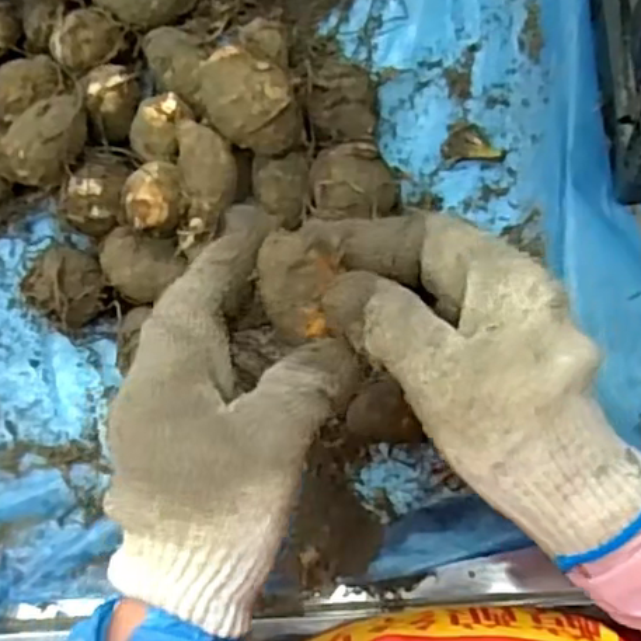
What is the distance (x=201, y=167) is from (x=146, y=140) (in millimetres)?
49

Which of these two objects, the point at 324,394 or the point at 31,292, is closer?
the point at 324,394

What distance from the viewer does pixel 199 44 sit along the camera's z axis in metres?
0.463

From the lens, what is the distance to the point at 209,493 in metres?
0.292

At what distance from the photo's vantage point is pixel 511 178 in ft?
1.532

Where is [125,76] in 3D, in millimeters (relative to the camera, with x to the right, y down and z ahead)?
(-104, -130, 451)

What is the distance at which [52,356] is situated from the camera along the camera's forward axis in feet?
1.564

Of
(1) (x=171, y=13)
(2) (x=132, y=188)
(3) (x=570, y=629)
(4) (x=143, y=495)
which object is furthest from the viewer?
(1) (x=171, y=13)

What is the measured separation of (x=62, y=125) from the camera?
0.435 m

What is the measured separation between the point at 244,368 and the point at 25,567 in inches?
8.34

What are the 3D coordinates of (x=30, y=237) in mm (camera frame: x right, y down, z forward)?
(-169, -48, 490)

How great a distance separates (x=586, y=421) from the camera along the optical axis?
0.968ft

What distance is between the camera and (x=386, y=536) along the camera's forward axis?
442 mm

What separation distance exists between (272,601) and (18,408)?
0.586 feet

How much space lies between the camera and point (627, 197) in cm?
44.9

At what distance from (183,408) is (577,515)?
0.145 meters

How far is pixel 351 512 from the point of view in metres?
0.446

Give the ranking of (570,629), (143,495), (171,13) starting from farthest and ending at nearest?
1. (171,13)
2. (570,629)
3. (143,495)

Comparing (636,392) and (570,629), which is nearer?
(570,629)

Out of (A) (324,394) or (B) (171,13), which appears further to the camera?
(B) (171,13)

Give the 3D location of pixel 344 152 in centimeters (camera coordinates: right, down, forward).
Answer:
(1.2, -8.7, 43.8)

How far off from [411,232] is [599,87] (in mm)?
205
